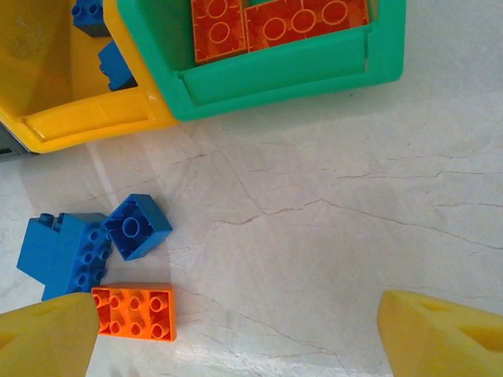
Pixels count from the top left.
Would a gripper moving from the orange brick located at x=334, y=7 to the small blue brick located at x=87, y=12 need to go rightward in the frame? Answer: no
If the orange brick located at x=334, y=7 and the small blue brick located at x=87, y=12 swapped places, on which side of the orange brick located at x=334, y=7 would the small blue brick located at x=87, y=12 then be in the image, left or right? Answer: right
